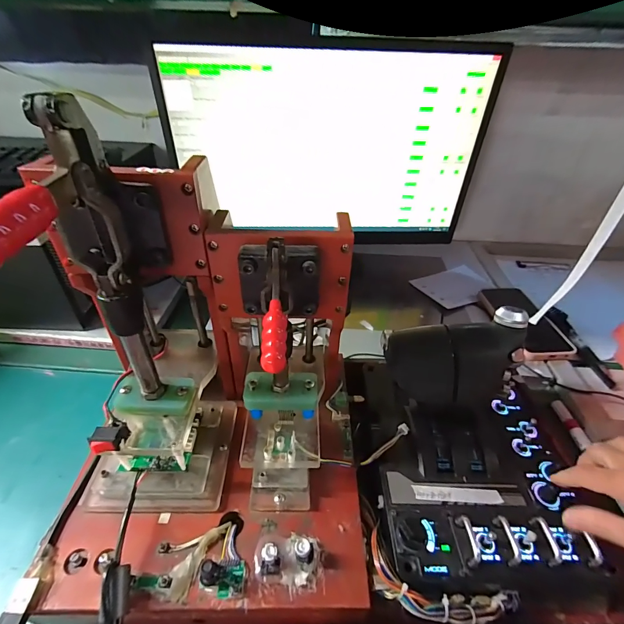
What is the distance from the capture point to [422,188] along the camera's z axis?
597mm

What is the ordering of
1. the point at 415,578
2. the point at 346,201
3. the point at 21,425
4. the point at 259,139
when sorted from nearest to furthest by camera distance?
the point at 415,578, the point at 21,425, the point at 259,139, the point at 346,201

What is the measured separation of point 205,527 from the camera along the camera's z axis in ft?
0.907

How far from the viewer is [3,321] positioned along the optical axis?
59.0 cm

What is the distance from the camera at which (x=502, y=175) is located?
76.5 centimetres

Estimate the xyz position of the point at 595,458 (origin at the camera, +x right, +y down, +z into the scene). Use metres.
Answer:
(0.232, 0.120, 0.280)

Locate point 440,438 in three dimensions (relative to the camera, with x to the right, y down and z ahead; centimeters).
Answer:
(12.9, 12.8, 34.5)

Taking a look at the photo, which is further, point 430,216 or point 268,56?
point 430,216

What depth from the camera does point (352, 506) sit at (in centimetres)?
29.1

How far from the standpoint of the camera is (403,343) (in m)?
0.370

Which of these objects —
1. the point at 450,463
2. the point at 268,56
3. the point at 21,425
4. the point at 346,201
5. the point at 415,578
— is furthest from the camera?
the point at 346,201

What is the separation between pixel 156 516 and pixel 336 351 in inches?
8.06

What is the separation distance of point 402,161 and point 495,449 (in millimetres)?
454

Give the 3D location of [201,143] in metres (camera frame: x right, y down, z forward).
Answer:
(-0.174, -0.266, 0.541)

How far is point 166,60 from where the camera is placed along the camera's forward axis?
0.461 metres

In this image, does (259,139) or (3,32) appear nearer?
(259,139)

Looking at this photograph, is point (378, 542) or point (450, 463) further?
point (450, 463)

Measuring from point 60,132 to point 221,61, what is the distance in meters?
0.395

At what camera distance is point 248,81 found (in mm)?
487

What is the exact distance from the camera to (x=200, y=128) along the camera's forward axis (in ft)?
1.720

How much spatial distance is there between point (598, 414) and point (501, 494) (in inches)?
9.40

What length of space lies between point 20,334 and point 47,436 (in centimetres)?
21.6

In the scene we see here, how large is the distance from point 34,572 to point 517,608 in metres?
0.367
